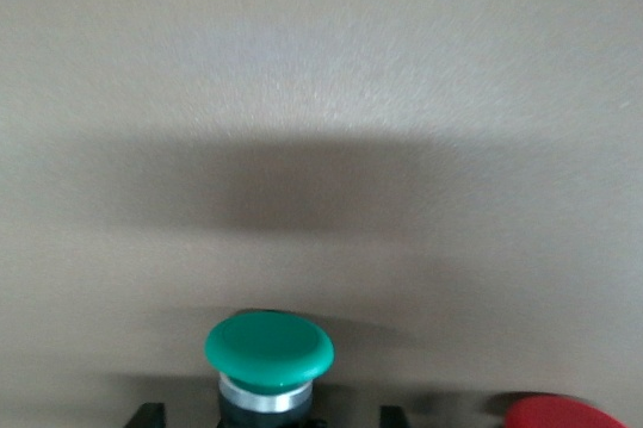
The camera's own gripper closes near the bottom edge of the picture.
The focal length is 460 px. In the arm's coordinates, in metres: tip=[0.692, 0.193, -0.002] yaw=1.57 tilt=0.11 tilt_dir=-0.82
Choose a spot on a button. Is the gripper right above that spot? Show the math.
Button: at (269, 351)
Going straight down, the gripper lands at: (275, 426)
Offset right in the picture: about 0.002 m
Offset up in the picture: about 0.038 m
Picture right, in the arm's axes = (cos(yaw), sin(yaw)) = (cos(1.57), sin(1.57)) = (0.001, 1.000)
Picture up, in the arm's axes = (-sin(yaw), cos(yaw)) = (-1.000, 0.001)
Move = offset right * picture right + offset up * picture up = 0.002 * (0.001, 1.000) + 0.038 * (-1.000, 0.001) = (-0.038, 0.002) m
New position = tip + move = (0.692, 0.193) + (-0.038, 0.002) = (0.654, 0.195) m
Length of the move = sqrt((-0.038)^2 + 0.002^2) = 0.038 m
Lined up (within 0.02 m)? 0.038 >= 0.02, so no
